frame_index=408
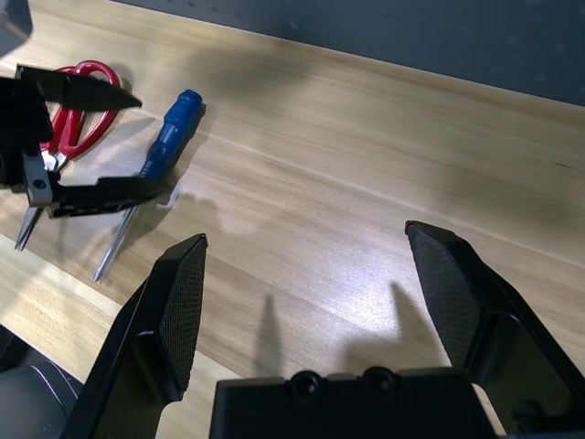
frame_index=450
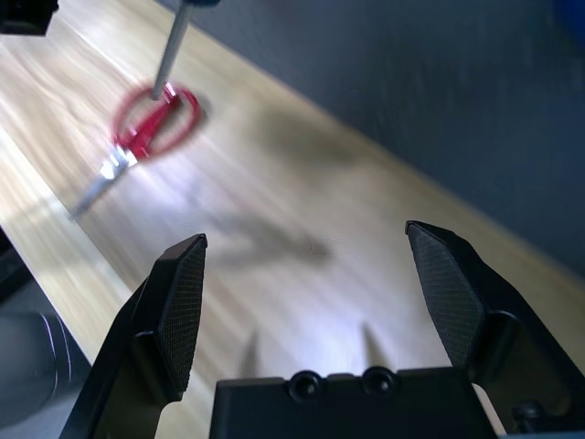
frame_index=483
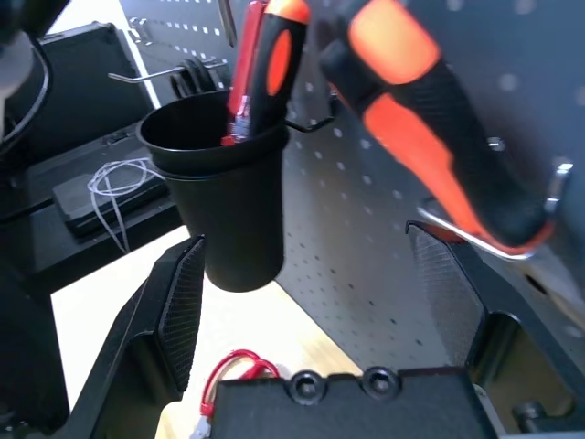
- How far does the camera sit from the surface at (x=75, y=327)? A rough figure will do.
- 20 inches
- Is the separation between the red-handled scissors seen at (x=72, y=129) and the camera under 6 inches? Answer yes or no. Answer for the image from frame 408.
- No
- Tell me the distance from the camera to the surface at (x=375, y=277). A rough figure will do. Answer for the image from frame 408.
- 9 inches
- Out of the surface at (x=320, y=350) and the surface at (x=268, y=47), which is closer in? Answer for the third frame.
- The surface at (x=268, y=47)
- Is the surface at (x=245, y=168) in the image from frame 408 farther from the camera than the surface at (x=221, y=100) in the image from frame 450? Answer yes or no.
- No
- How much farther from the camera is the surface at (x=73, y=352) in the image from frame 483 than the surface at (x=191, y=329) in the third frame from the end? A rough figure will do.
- 15 inches
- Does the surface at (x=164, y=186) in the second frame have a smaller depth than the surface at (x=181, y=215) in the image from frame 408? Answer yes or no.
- No
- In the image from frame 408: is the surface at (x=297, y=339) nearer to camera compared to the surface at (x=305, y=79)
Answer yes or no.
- Yes
